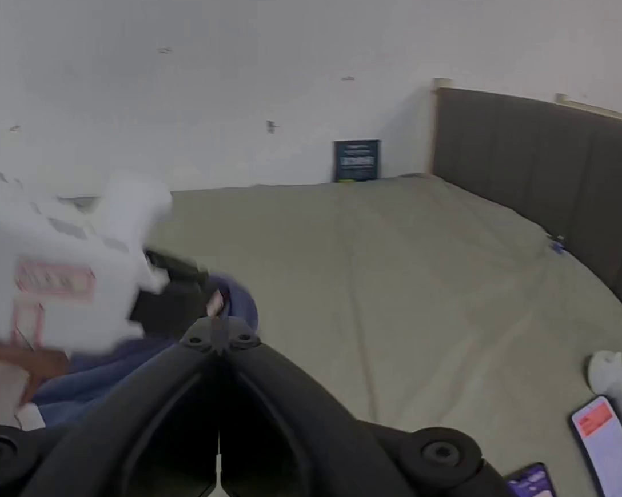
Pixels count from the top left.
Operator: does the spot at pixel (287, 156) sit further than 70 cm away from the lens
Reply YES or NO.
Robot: YES.
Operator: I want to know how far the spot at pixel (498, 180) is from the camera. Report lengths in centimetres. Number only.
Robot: 78.2
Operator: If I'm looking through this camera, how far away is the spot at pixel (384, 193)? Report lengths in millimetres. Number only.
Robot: 951
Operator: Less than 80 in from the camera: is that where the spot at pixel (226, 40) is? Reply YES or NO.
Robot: YES.
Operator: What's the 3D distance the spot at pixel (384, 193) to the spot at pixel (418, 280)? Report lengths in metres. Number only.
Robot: 0.443
